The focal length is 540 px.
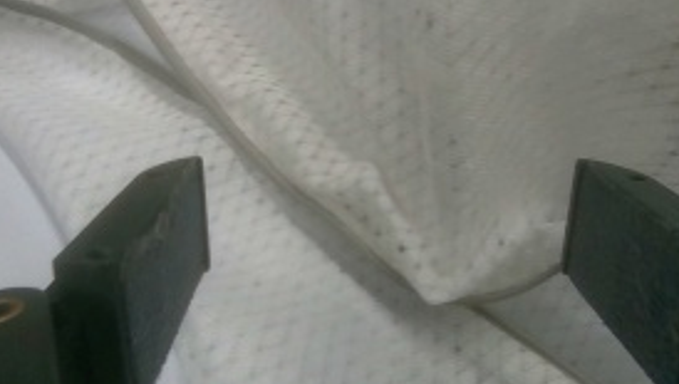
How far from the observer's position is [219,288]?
0.17m

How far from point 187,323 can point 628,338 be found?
122mm

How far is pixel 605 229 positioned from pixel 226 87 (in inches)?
5.36

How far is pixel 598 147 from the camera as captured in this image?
14.3 centimetres

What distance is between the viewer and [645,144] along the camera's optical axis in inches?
5.32

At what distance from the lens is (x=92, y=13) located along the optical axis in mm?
220

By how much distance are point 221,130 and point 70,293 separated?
128 millimetres

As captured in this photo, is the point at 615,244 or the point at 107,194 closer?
the point at 615,244

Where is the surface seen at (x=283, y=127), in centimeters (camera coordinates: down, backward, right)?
(-2.2, -18.4, -1.9)

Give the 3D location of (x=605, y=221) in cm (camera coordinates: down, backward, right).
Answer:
(0.5, -9.4, 4.6)

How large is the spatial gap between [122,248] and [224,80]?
0.13m

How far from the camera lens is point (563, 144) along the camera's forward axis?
5.82 inches

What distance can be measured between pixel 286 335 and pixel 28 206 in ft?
0.33

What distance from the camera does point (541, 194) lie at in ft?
0.50

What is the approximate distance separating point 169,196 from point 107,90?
0.14 meters

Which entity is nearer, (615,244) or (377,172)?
(615,244)

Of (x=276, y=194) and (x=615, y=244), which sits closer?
(x=615, y=244)

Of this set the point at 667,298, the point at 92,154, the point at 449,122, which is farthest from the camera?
the point at 92,154

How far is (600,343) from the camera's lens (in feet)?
0.51

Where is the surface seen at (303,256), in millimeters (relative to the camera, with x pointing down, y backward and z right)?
(20, -175, -12)

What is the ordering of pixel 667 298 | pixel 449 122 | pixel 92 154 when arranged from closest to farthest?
pixel 667 298 < pixel 449 122 < pixel 92 154

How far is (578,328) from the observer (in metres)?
0.16

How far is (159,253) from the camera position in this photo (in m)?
0.08
